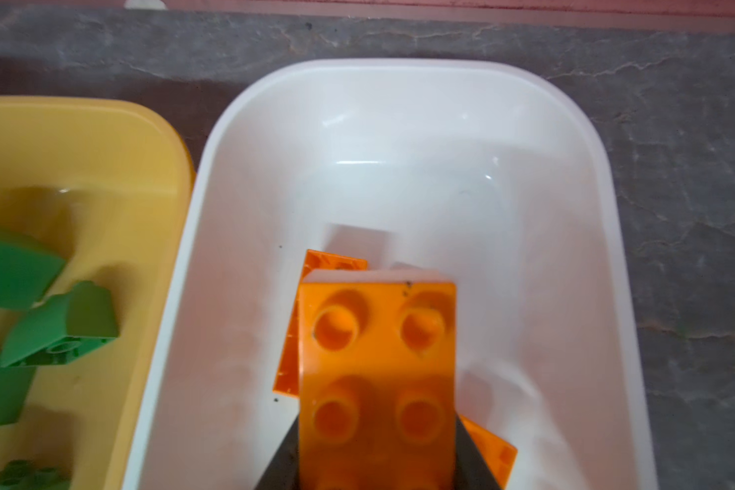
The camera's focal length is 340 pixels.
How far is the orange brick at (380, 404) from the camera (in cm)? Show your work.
True size ≈ 2.9 cm
Edge pixels: (300, 405), (453, 404)
Apparent size = √((453 − 300)² + (405 − 404)²) = 153 px
Distance from the camera = focal length × true size ÷ apparent size = 340 × 2.9 ÷ 153 = 6.4 cm
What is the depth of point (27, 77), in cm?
25.1
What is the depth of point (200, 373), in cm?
13.5
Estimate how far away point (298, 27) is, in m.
0.25
